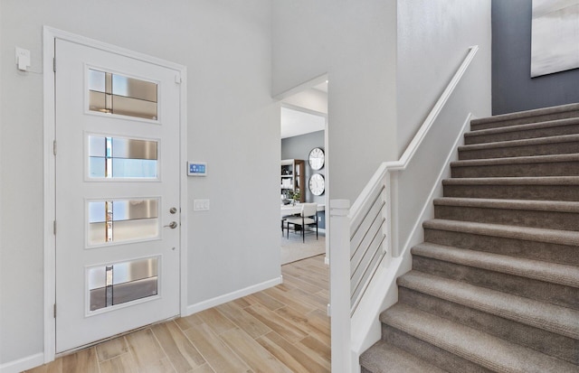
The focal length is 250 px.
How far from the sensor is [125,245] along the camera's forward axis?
218 centimetres

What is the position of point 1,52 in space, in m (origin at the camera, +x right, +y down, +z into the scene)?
(-1.94, -0.90, 1.71)

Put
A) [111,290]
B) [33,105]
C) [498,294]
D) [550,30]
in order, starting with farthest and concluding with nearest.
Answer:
[550,30] → [111,290] → [33,105] → [498,294]

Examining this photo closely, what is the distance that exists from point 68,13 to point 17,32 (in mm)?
366

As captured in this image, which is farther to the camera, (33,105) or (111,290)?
(111,290)

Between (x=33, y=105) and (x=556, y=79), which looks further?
(x=556, y=79)

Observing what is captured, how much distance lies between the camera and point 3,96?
1.71 metres

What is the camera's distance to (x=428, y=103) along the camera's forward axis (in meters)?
2.28

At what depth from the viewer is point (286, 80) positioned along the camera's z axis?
298cm

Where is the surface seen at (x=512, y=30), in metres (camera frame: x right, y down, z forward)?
(3.26, -2.29, 3.70)

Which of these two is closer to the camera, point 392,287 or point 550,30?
point 392,287

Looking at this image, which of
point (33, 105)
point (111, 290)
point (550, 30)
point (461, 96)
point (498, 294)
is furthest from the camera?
point (550, 30)

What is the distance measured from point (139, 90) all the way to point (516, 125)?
3696 millimetres

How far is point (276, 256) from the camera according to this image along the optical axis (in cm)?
327

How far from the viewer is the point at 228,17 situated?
111 inches

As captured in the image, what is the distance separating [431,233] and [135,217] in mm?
2546

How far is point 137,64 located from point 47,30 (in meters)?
0.58

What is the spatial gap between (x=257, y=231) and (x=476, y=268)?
2154 millimetres

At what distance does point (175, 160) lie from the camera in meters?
2.44

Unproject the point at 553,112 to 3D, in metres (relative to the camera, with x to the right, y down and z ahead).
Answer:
(2.65, -0.74, 2.54)

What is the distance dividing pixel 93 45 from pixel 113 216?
139 centimetres

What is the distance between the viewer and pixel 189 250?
253 centimetres

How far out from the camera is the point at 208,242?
8.77 feet
